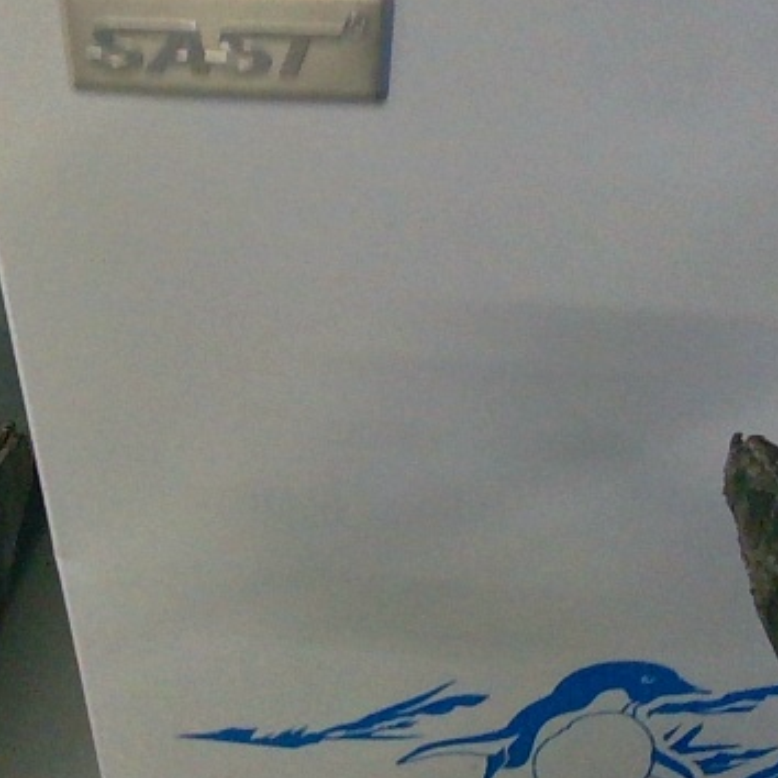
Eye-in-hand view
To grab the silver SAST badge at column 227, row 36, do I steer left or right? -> Left
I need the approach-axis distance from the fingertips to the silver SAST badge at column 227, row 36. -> Roughly 4.2 inches
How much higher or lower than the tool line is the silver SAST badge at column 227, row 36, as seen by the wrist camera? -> Up by 0.8 inches
